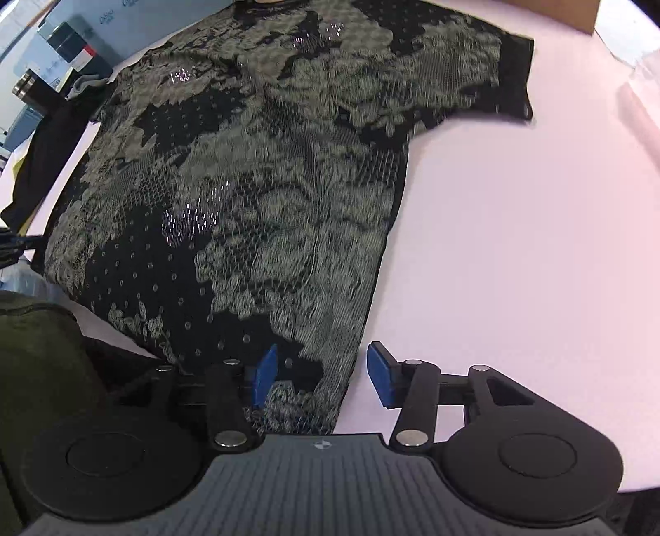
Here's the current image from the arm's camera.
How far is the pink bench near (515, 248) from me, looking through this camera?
16.7 centimetres
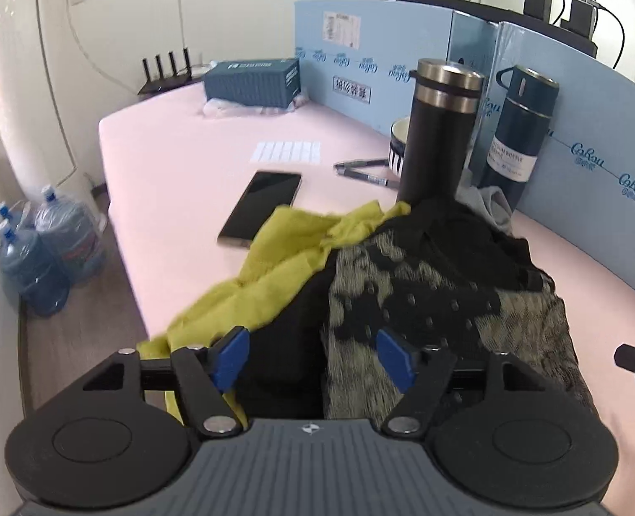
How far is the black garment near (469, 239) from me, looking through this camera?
27.4 centimetres
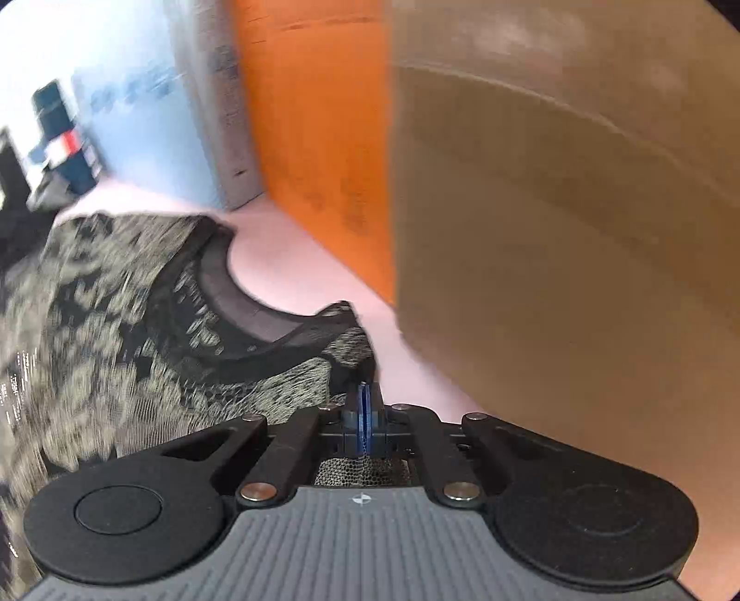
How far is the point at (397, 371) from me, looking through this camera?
15.5 centimetres
